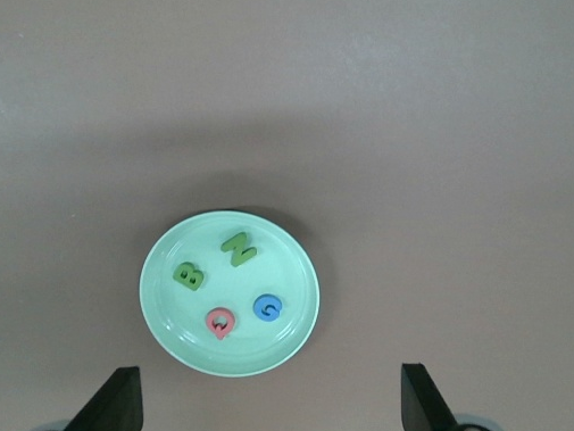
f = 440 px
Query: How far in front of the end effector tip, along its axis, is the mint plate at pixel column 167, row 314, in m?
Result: 0.331 m.
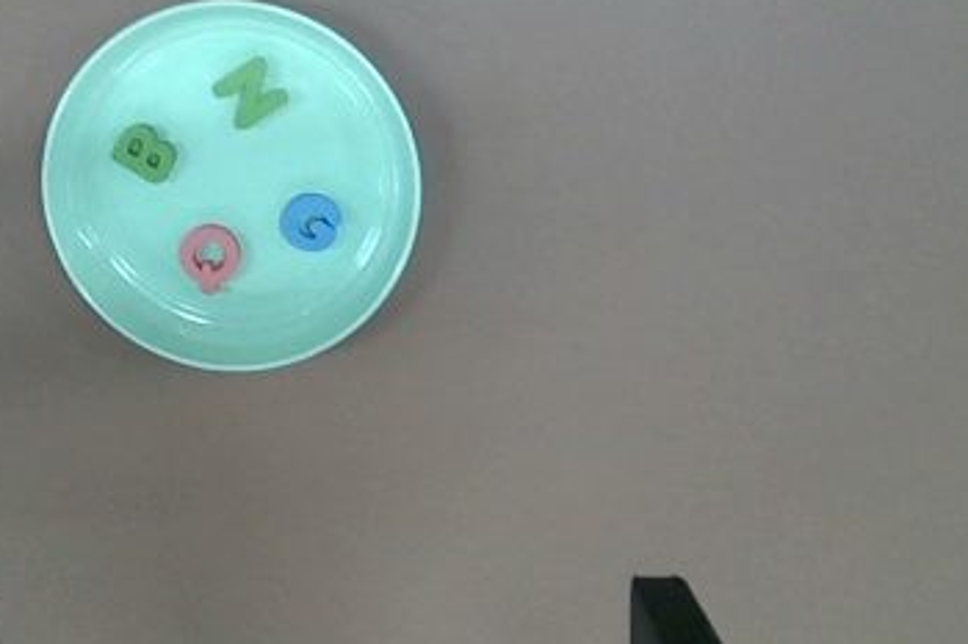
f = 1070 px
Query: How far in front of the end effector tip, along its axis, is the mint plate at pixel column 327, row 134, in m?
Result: 0.419 m.
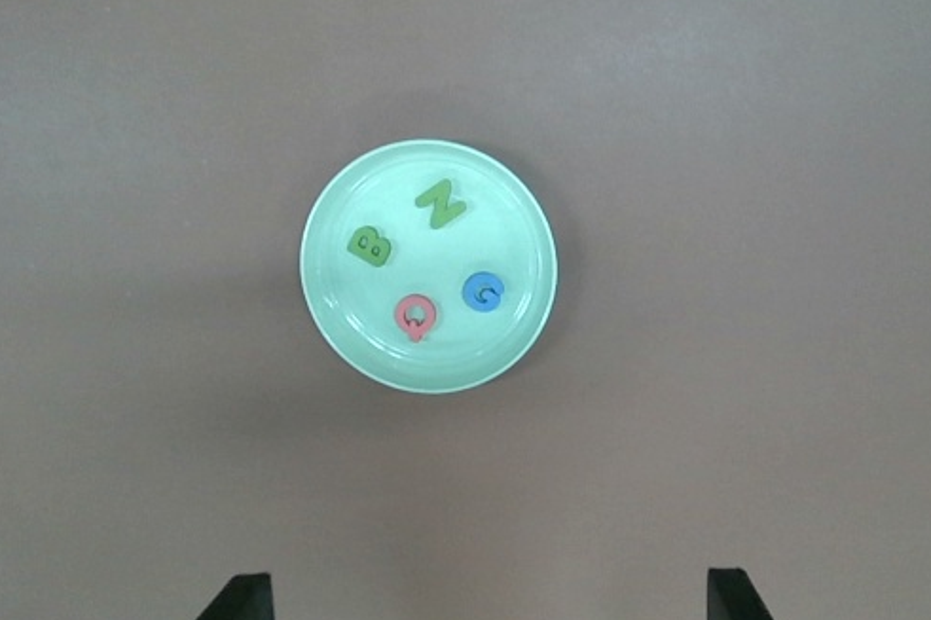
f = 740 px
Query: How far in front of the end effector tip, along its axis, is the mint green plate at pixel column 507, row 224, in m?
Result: 0.426 m.
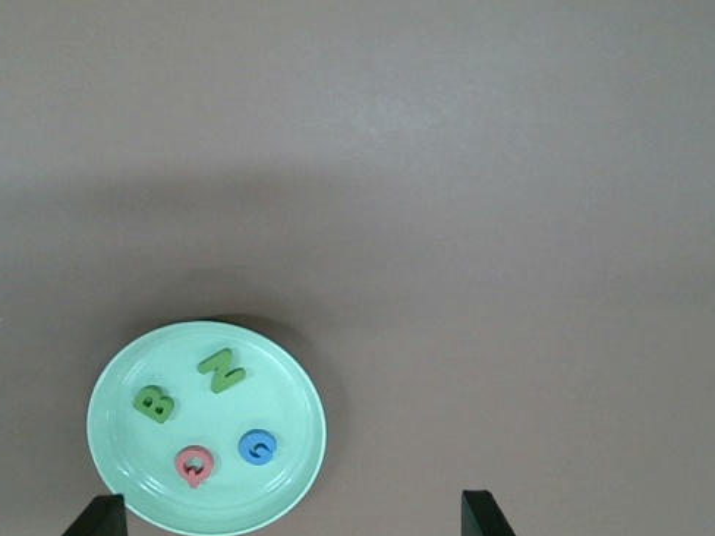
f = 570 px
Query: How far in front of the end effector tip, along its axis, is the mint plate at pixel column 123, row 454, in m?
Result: 0.314 m.
